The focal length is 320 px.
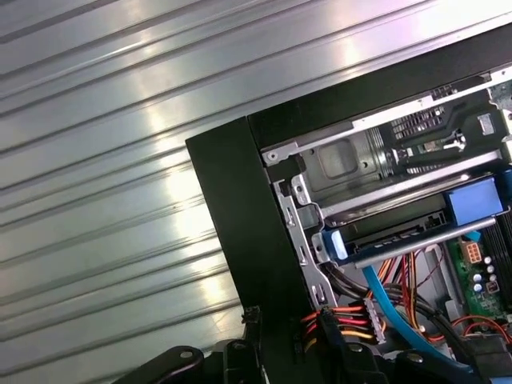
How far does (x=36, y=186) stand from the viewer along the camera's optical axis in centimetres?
35.7

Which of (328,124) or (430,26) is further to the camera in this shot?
(430,26)

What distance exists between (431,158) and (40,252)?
0.42 m

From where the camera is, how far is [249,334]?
13.0cm

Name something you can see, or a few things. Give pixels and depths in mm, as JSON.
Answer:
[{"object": "metal cage", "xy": [388, 234], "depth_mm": 187}]

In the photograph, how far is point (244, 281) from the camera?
17.3 cm

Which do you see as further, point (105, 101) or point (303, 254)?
point (105, 101)

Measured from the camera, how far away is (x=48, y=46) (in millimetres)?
348

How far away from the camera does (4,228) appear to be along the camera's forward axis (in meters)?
0.36

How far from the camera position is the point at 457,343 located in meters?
0.27

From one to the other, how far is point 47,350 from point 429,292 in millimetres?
434

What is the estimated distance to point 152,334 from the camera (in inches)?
13.96

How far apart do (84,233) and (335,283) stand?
278mm

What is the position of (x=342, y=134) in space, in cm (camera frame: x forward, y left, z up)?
(17.3, -4.7, 3.3)

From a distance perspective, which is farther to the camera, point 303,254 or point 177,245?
point 177,245

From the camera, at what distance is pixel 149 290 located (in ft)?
1.16

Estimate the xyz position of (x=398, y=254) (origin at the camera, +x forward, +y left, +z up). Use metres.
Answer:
(0.194, -0.087, -0.036)

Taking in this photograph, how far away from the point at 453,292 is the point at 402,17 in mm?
297
